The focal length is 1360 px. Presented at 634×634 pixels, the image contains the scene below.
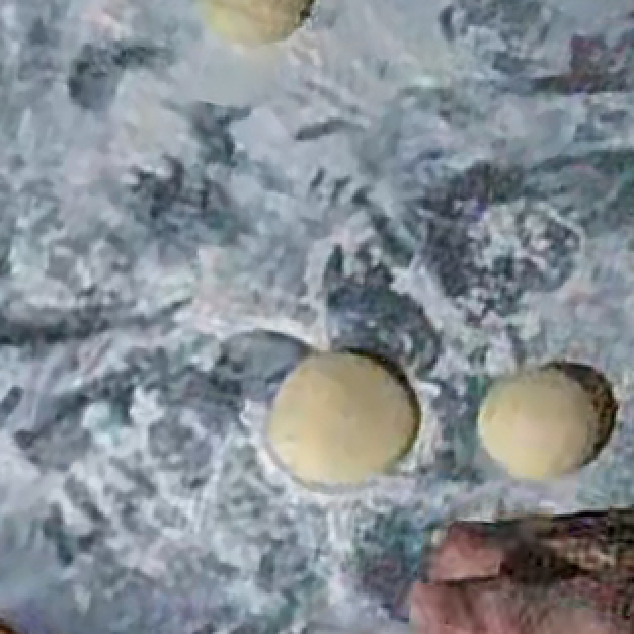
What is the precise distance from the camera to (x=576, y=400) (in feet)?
1.980

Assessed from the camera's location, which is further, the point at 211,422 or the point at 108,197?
the point at 108,197

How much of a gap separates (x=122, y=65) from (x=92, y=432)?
8.43 inches

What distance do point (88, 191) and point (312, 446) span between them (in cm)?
18.2

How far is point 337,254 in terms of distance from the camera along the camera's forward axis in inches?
25.50

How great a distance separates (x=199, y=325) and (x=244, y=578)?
123 mm

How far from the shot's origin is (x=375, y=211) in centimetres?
65.9

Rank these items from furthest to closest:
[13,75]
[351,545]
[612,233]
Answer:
1. [13,75]
2. [612,233]
3. [351,545]

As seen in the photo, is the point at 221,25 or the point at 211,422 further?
the point at 221,25

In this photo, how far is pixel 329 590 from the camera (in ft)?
1.844

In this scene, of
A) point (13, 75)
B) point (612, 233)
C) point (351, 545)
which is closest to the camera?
point (351, 545)

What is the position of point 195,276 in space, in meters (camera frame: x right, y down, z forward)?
(-0.057, -0.019, 0.640)

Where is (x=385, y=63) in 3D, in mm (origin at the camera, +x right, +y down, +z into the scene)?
(35, -129, 701)

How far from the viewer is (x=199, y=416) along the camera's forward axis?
60.5cm

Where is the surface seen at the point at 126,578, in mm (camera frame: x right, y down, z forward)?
(-80, 109, 568)

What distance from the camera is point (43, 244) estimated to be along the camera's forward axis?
0.655 meters

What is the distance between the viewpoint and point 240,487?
58.8cm

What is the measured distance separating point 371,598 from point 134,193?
0.776 ft

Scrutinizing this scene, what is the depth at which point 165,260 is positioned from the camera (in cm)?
64.5

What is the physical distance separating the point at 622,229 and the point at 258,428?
0.663 feet

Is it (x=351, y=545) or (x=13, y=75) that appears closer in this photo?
(x=351, y=545)

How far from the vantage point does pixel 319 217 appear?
659mm

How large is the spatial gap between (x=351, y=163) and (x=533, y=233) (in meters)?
0.098
